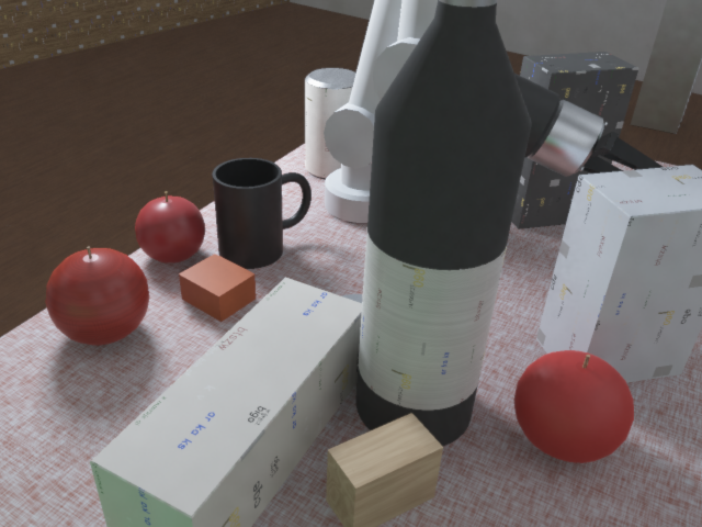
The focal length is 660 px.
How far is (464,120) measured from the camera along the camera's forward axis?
0.346m

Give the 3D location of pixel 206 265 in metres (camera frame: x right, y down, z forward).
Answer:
(-0.134, 0.002, 0.607)

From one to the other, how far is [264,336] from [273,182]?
202 millimetres

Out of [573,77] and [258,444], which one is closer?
[258,444]

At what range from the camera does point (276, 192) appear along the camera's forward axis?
0.629 meters

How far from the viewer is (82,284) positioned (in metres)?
0.505

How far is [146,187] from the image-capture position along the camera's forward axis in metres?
2.557

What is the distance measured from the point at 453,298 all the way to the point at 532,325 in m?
0.225

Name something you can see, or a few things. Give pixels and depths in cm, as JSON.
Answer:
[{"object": "block", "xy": [217, 287], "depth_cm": 57.9}, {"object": "bottle", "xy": [439, 221], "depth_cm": 37.3}, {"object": "box", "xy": [235, 416], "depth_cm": 39.8}]

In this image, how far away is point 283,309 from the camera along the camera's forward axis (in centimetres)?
48.8

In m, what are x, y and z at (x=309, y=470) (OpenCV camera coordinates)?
(-0.028, 0.143, 0.456)

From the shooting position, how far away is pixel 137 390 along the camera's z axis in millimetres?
509

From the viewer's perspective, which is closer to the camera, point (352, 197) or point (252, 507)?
point (252, 507)

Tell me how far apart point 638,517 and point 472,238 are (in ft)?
0.725

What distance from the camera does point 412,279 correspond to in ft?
1.306

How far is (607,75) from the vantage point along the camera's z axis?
66.2 cm

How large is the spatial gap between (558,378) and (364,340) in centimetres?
13.0

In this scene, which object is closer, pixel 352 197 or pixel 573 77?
pixel 573 77
